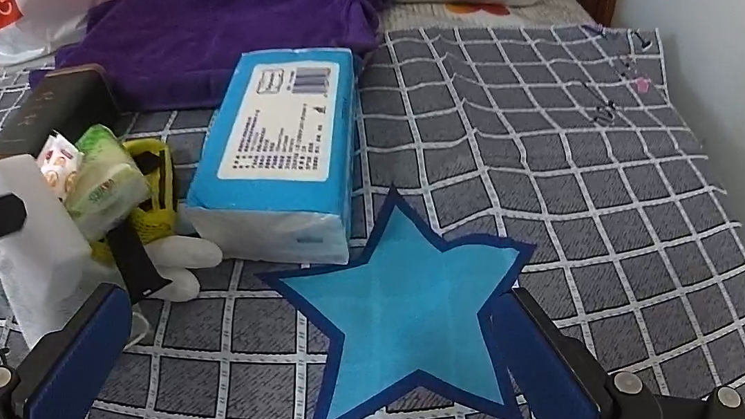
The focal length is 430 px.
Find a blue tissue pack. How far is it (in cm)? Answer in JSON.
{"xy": [271, 184], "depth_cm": 23.6}
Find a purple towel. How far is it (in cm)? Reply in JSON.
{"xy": [167, 50], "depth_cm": 46.5}
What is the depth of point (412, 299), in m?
0.232
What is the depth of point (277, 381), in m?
0.210
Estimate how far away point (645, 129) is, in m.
0.304
